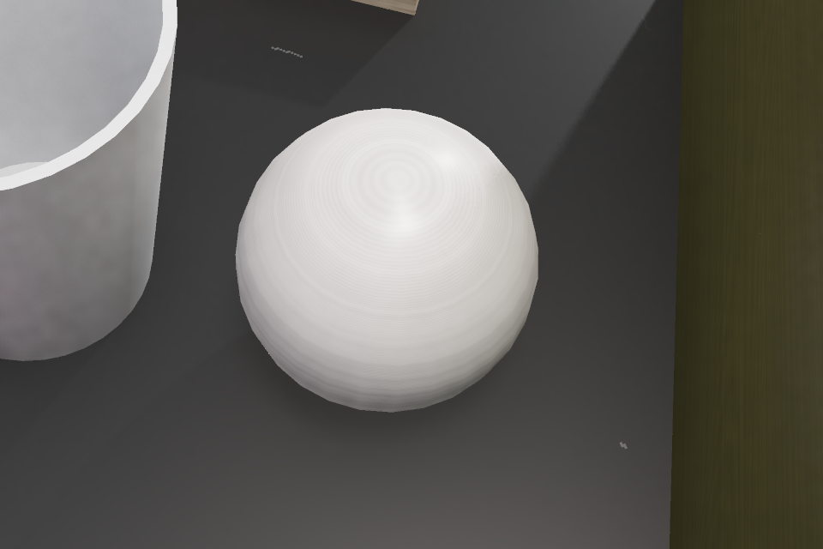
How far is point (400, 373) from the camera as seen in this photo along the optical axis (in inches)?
13.16

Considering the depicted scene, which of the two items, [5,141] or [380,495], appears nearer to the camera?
[380,495]

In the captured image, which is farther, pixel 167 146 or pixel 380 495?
pixel 167 146

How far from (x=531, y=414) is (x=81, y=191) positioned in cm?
13.9

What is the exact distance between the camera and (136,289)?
382 mm

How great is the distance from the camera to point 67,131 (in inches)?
15.51

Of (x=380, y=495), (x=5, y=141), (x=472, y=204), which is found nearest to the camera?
(x=472, y=204)

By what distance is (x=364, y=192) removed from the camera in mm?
327

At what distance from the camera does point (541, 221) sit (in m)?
0.413

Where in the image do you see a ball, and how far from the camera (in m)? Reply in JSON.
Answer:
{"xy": [387, 260], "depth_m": 0.323}

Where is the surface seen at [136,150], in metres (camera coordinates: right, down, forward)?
(-0.058, -0.026, 0.311)

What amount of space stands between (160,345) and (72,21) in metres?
0.087

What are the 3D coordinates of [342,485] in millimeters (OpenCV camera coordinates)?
(-17, 53, 371)

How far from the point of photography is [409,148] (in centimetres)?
33.4

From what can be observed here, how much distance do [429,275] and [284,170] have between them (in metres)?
0.045

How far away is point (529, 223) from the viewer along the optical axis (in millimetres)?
349

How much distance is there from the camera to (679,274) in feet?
1.325

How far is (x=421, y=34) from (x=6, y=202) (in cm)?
18.1
